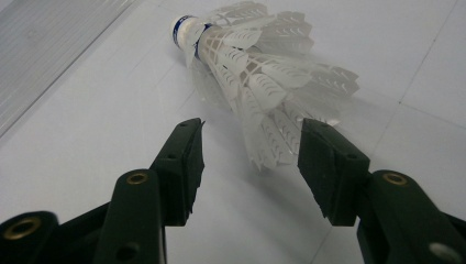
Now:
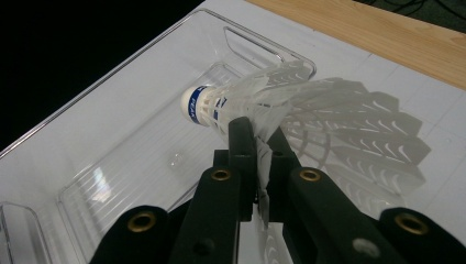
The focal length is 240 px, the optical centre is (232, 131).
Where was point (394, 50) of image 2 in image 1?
out of view
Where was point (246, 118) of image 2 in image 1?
moved
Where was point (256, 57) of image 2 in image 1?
out of view
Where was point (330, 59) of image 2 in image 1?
out of view
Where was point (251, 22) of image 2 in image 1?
out of view
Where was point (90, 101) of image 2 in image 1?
out of view
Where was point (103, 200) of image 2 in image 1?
out of view
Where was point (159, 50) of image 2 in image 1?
out of view
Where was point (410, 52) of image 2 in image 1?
out of view
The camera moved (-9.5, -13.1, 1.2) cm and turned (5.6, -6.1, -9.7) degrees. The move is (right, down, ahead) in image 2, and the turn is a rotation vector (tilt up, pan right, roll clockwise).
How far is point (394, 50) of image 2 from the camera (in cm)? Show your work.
In image 1: out of view, so can't triangulate
Depth by eye ≈ 28.8 cm
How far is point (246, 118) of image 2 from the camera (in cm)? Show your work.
In image 1: it moved, so can't triangulate
Depth by eye ≈ 12.6 cm
